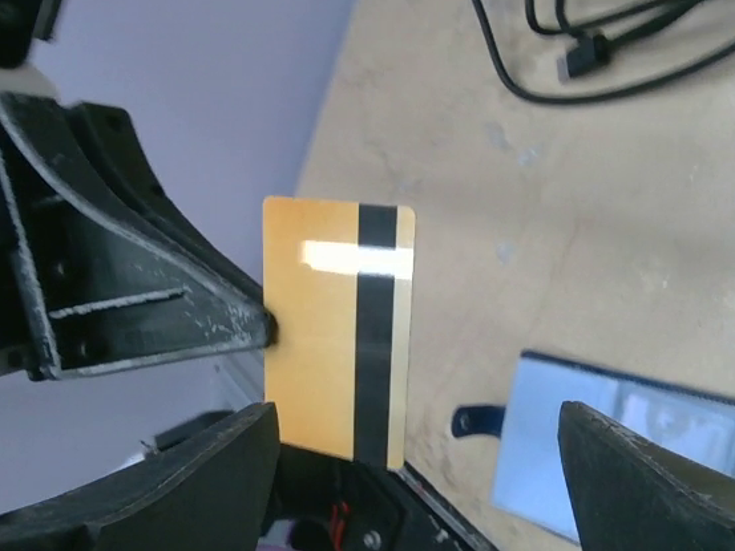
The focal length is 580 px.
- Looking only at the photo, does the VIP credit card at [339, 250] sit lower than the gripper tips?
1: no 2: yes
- 1: no
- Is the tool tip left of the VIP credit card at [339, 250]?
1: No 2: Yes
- 1: No
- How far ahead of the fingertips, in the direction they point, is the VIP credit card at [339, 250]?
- 2 inches
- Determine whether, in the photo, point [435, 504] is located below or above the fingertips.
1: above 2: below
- 2: below
